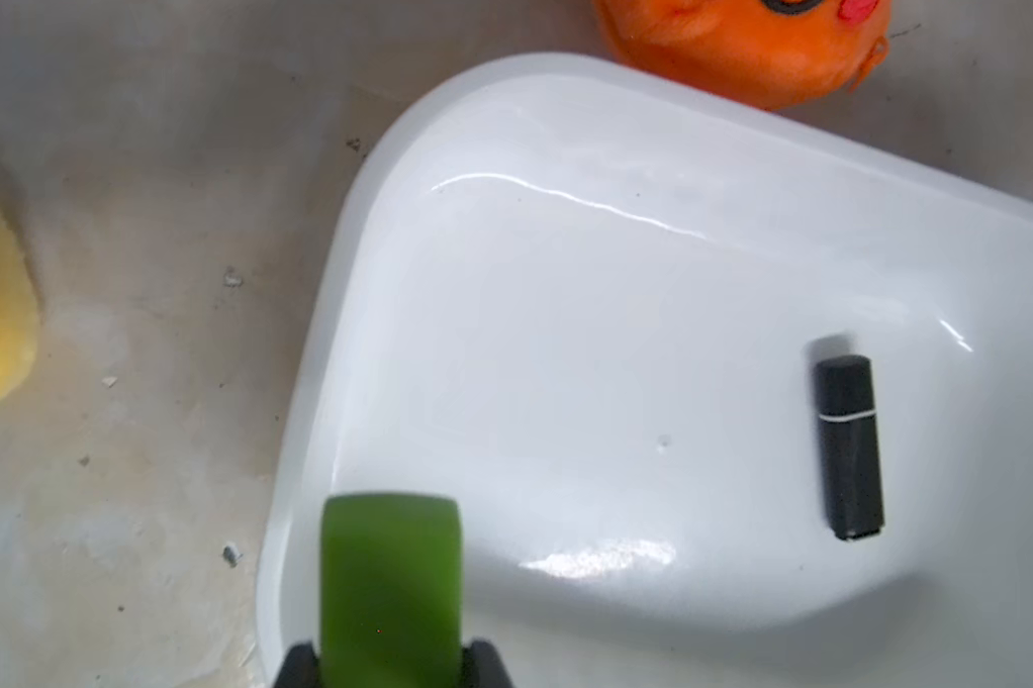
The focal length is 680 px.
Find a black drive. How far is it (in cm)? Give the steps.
Location: (848, 447)
Edges: (840, 355), (856, 539)
Size in pixels = sqrt((856 - 840)**2 + (539 - 355)**2) = 185 px
Real size ~ 5.7 cm
Depth = focal length * real size / size in pixels = 680 * 5.7 / 185 = 21.0 cm
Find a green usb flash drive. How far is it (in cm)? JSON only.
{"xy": [390, 583], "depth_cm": 7.8}
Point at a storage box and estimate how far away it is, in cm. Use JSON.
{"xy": [565, 330], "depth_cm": 21.5}
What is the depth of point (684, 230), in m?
0.22
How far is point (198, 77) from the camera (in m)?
0.20
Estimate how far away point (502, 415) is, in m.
0.21
